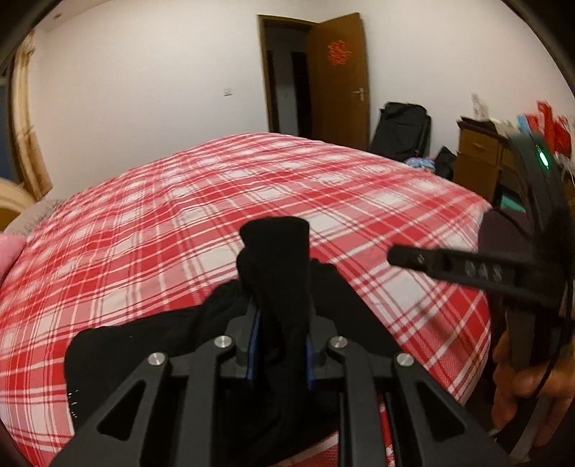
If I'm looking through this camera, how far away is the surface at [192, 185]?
Its depth is about 56.7 cm.

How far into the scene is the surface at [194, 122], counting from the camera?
Approximately 185.8 cm.

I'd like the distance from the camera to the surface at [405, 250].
The surface at [405, 250] sits about 14.8 cm away.

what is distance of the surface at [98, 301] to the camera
About 23.8 cm.

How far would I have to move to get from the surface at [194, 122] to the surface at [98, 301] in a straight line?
About 217.5 cm apart.

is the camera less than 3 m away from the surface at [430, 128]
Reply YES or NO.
YES.

